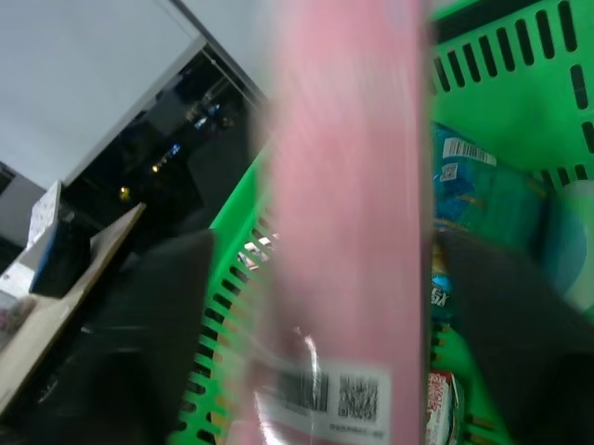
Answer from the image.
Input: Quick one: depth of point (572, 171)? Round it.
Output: Somewhere near 11 inches.
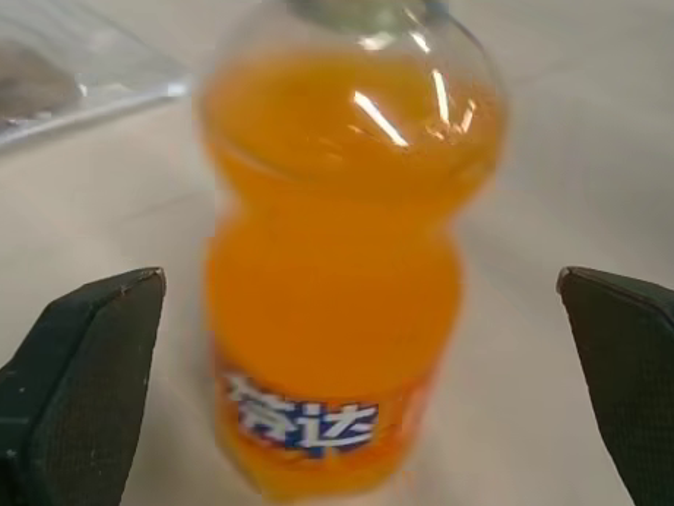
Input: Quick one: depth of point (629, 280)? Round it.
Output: Somewhere near 4 inches.
